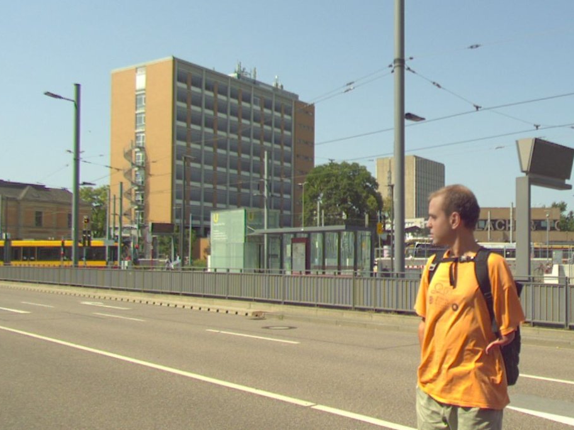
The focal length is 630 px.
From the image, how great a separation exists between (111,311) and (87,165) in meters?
12.6

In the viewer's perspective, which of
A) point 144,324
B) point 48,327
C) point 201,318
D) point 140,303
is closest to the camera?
point 48,327

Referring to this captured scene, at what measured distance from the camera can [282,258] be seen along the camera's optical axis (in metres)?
35.5

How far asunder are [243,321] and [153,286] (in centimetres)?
782

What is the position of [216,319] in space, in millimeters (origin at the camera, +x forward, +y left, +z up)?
(17285, 1812, -2722)

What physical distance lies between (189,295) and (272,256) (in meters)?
19.5

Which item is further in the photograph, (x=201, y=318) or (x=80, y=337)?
(x=201, y=318)

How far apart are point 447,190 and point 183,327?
1246 centimetres

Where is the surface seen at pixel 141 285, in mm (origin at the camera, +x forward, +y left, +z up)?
(24107, 5190, -2521)

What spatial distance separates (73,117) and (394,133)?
20.2 m

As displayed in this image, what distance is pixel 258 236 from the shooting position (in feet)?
113

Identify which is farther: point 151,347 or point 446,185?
point 151,347

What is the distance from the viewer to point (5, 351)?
10457 millimetres

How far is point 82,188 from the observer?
30.6 m

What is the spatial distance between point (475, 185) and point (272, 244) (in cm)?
3850

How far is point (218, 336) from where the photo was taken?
12.4 meters

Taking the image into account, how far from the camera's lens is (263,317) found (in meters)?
16.8

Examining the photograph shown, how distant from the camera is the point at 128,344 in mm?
11036

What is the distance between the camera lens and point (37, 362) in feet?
30.3

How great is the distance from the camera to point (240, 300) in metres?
19.6

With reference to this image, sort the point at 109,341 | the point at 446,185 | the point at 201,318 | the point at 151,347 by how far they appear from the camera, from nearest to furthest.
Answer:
the point at 446,185, the point at 151,347, the point at 109,341, the point at 201,318

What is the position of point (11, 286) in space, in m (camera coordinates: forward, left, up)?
(35.87, 14.22, -3.71)
